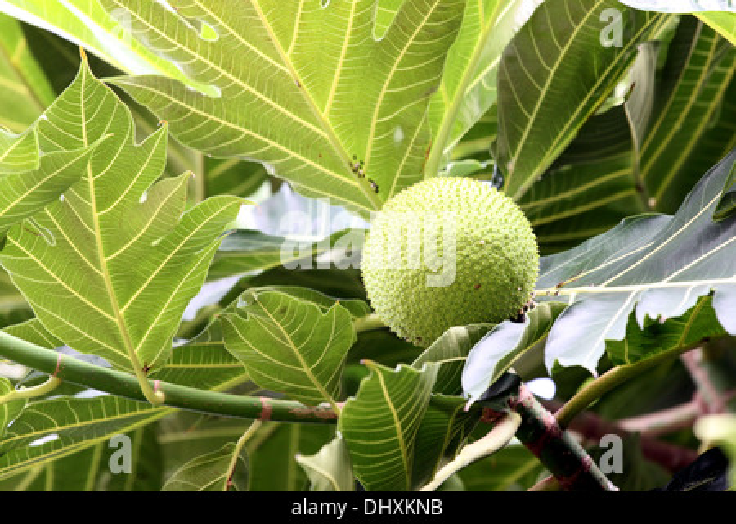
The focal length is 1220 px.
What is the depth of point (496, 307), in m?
0.935
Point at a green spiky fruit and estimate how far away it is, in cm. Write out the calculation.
Location: (448, 259)
Opposite edges: (365, 284), (532, 233)
Size in pixels = √((532 - 365)² + (284 - 233)²) = 175 px
Actual size ≈ 13.4 cm
Distance from the camera = focal length × actual size / size in pixels = 1220 × 13.4 / 175 = 93.4 cm
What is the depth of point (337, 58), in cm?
98.3
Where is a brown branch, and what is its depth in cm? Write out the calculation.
Location: (553, 444)
Opposite edges: (507, 398), (599, 490)
Size in pixels = √((599 - 507)² + (490 - 398)²) = 130 px
Actual size ≈ 9.8 cm
Distance from the camera = focal length × actual size / size in pixels = 1220 × 9.8 / 130 = 92.0 cm
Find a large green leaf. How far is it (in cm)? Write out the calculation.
Location: (290, 343)
Opposite edges: (226, 311), (341, 369)
Size in pixels = √((341 - 226)² + (369 - 311)²) = 129 px
Actual size ≈ 9.6 cm
Distance from the camera = focal length × actual size / size in pixels = 1220 × 9.6 / 129 = 90.8 cm
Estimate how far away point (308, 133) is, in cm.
102.1
